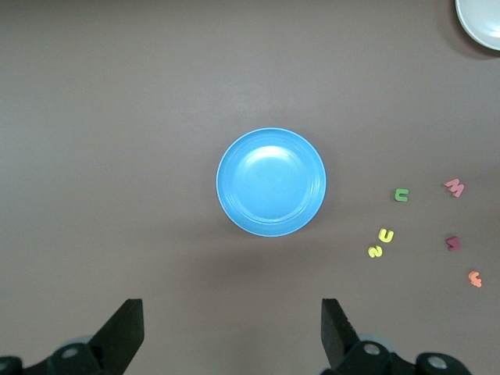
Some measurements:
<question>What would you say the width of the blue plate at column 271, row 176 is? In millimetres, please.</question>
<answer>197 mm.</answer>
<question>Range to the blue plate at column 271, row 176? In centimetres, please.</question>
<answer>56.2 cm.</answer>
